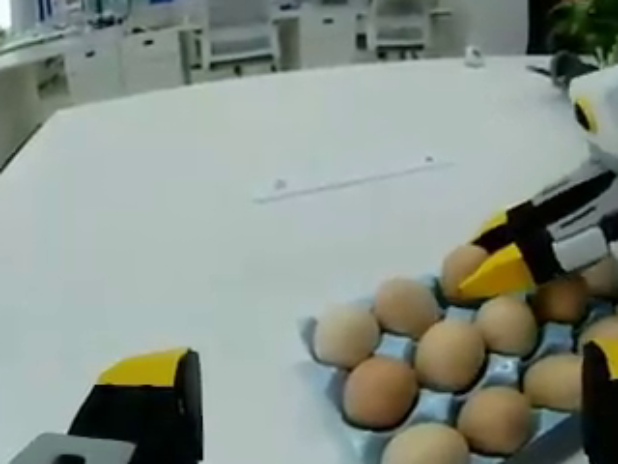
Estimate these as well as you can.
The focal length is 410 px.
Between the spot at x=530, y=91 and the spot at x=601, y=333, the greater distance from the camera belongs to the spot at x=530, y=91.
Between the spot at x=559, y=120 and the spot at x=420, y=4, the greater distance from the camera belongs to the spot at x=420, y=4.
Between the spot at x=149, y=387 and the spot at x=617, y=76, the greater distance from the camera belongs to the spot at x=617, y=76.
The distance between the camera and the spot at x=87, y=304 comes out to 33.0 cm.
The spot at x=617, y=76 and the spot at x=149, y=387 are 25.8 cm apart.
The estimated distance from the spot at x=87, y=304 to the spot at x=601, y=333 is 39.6 cm.
